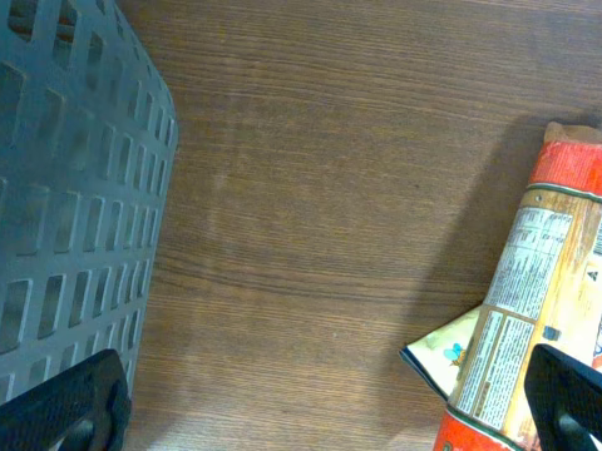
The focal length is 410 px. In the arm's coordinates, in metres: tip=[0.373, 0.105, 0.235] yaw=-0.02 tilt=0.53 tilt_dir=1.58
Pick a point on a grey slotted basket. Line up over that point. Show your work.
Grey slotted basket: pixel (53, 124)
Going straight down, the gripper lands at: (331, 288)
Offset right in the picture ~ -0.123 m
Offset up in the picture ~ 0.084 m
Picture right, in the arm's axes = (cos(yaw), sin(yaw)) = (cos(-0.02), sin(-0.02)) = (1.000, -0.020)
Picture up, in the arm's axes = (-sin(yaw), cos(yaw)) = (0.020, 1.000)
Move = offset right * picture right + offset up * picture up = -0.123 * (1.000, -0.020) + 0.084 * (0.020, 1.000) = (-0.121, 0.086) m
Goal = tip + move = (0.373, 0.105) + (-0.121, 0.086) = (0.252, 0.191) m
Length of the move = sqrt((-0.121)**2 + 0.086**2) = 0.148 m
Lined up before moving (within 0.02 m)? 0.148 >= 0.02, so no
